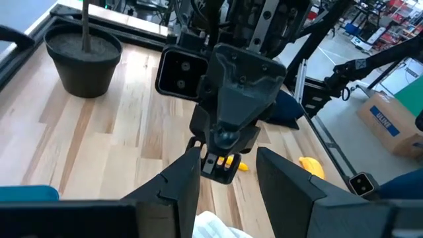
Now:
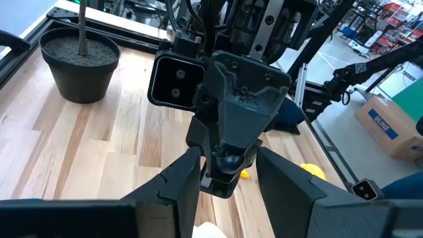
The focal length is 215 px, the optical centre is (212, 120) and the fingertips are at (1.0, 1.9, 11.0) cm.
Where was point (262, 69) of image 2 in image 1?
[259, 60]
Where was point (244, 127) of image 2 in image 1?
[240, 109]
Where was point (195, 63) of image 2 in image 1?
[199, 56]
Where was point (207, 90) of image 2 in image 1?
[209, 80]
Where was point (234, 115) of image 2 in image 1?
[232, 99]
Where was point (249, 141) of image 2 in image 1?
[244, 120]
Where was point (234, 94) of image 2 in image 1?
[233, 82]
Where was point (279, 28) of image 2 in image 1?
[278, 24]
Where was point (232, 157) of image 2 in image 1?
[228, 133]
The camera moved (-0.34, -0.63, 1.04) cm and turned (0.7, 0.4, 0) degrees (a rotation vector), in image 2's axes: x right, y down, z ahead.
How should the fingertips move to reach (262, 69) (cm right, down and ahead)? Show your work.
Same point in image 1: (259, 60)
Lens distortion: small
Corrected for the turn = (259, 60) rotated by (-0.7, -0.4, 0) degrees = (257, 63)
Parallax in y = 63 - 69 = -6 px, too small to triangulate
Depth: about 14.6 cm
Right of the camera = (x - centre x) * depth / focal length = (262 - 212) * 14.6 / 215 = 3.4 cm
Down from the camera = (y - centre y) * depth / focal length = (69 - 120) * 14.6 / 215 = -3.5 cm
From the fingertips = (right, down, depth) - fingertips = (3.4, -3.5, 14.6) - (1.0, 1.9, 11.0) = (2.4, -5.4, 3.6) cm
Between the fingers? no
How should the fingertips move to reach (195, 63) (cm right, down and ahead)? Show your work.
Same point in image 1: (199, 56)
Lens distortion: small
Corrected for the turn = (199, 56) rotated by (-0.7, -0.4, 0) degrees = (198, 59)
Parallax in y = 59 - 63 = -4 px, too small to triangulate
Depth: about 18.8 cm
Right of the camera = (x - centre x) * depth / focal length = (195 - 212) * 18.8 / 215 = -1.5 cm
Down from the camera = (y - centre y) * depth / focal length = (63 - 120) * 18.8 / 215 = -5.0 cm
From the fingertips = (right, down, depth) - fingertips = (-1.5, -5.0, 18.8) - (1.0, 1.9, 11.0) = (-2.5, -6.9, 7.8) cm
Between the fingers? no
